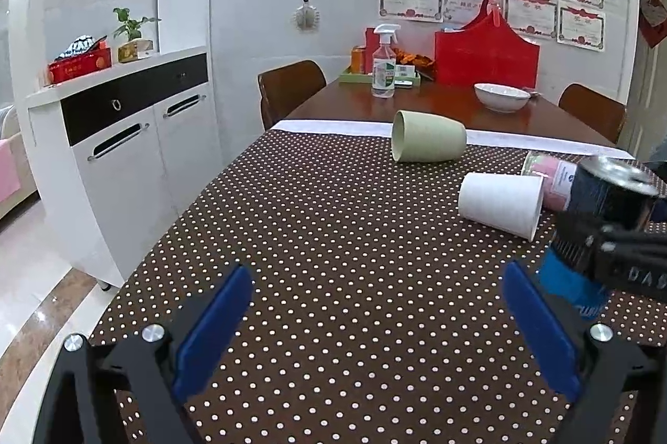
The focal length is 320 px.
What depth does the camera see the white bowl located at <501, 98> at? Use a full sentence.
Relative to the camera, the white bowl located at <501, 98> sits at a depth of 81.1 cm.
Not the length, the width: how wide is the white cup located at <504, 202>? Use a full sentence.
The real-world width of the white cup located at <504, 202> is close to 5.7 cm.
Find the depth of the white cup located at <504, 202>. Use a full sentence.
The white cup located at <504, 202> sits 31.2 cm from the camera.
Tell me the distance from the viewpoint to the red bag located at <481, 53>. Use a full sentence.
The red bag located at <481, 53> lies at roughly 112.0 cm from the camera.
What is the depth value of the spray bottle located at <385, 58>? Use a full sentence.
The spray bottle located at <385, 58> sits 88.3 cm from the camera.
